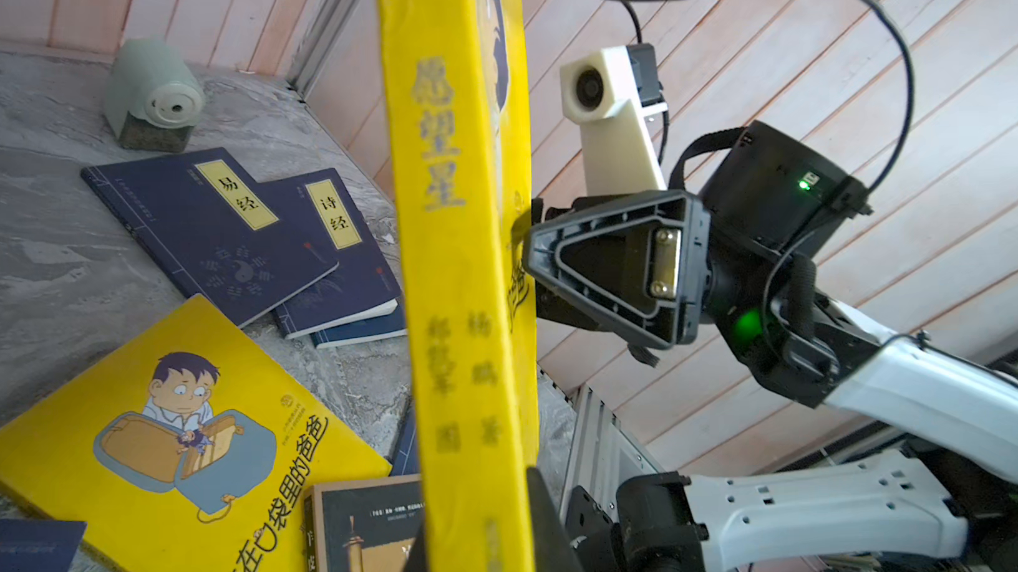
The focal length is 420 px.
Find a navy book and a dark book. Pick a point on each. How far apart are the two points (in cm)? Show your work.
Navy book: at (189, 205), depth ≈ 39.6 cm
Dark book: at (352, 296), depth ≈ 44.0 cm
Difference in the image plane ≈ 16.3 cm
Depth difference = 44.0 - 39.6 = 4.4 cm
Distance = √(difference in the image plane² + depth difference²) = √(16.3² + 4.4²) = 16.9 cm
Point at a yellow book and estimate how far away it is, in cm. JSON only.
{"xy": [177, 449], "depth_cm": 27.3}
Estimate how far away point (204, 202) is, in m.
0.407
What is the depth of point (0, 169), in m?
0.319
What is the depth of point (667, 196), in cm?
17.5
